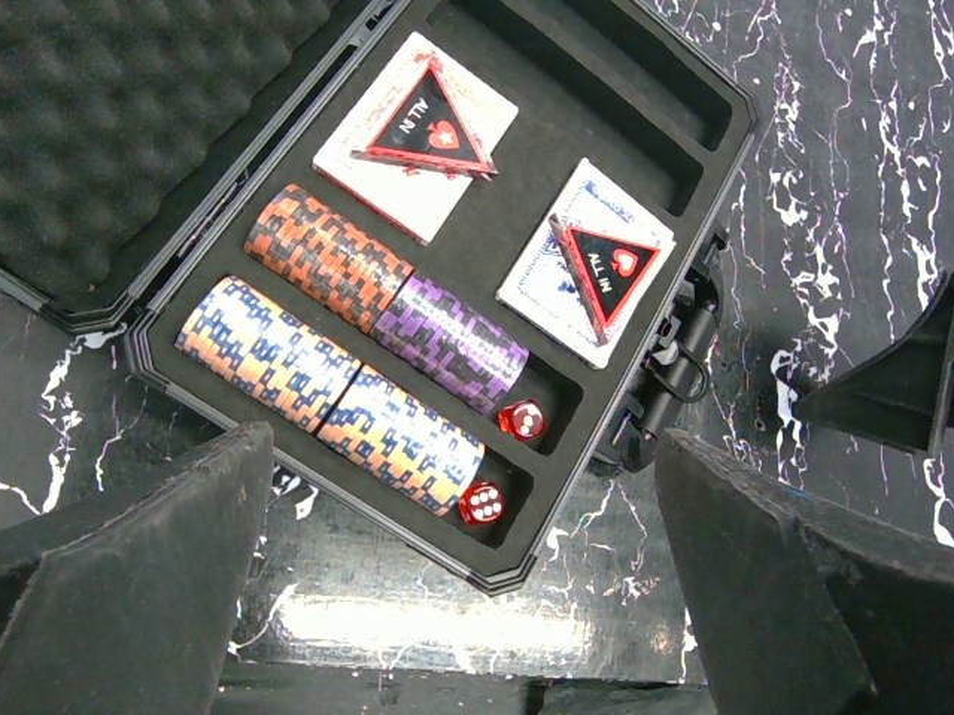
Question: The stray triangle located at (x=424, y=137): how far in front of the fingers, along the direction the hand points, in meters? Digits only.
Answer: 0.20

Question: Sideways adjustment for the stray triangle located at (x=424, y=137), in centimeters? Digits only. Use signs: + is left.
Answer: +2

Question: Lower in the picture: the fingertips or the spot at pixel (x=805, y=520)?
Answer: the spot at pixel (x=805, y=520)

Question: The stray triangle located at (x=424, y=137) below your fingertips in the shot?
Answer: no

